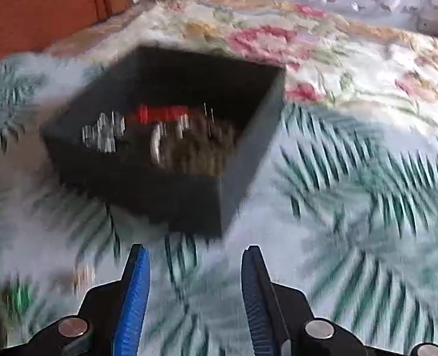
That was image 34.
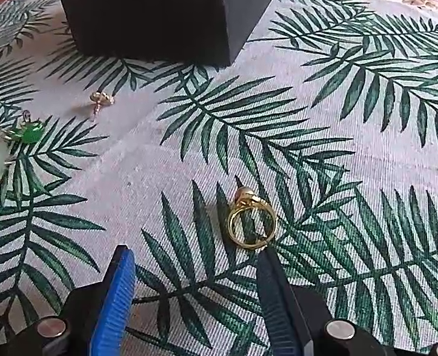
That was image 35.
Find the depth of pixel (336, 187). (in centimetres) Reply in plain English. The range from the camera to pixel (336, 187) is 16.0 cm.
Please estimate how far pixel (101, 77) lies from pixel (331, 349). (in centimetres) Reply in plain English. Going straight from pixel (101, 77) to pixel (331, 349) covers 22.5 cm.
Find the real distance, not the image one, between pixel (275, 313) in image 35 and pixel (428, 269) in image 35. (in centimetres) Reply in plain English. Straight-line distance, pixel (275, 313) in image 35 to pixel (428, 269) in image 35: 7.7 cm.
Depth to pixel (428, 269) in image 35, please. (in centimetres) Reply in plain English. Relative to the camera, pixel (428, 269) in image 35 sits at a depth of 12.8 cm.
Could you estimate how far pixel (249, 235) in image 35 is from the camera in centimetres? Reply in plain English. The estimated depth of pixel (249, 235) in image 35 from the camera is 14.8 cm.
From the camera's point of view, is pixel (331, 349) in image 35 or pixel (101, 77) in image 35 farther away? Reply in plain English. Of pixel (101, 77) in image 35 and pixel (331, 349) in image 35, the more remote from the camera is pixel (101, 77) in image 35.
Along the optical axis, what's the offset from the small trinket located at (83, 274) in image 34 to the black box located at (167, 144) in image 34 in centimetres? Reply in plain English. How much farther the black box located at (167, 144) in image 34 is than the small trinket located at (83, 274) in image 34 from the camera: 3.4 cm.
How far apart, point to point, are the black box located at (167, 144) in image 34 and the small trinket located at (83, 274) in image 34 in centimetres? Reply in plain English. Between the black box located at (167, 144) in image 34 and the small trinket located at (83, 274) in image 34, the distance is 9.7 cm.
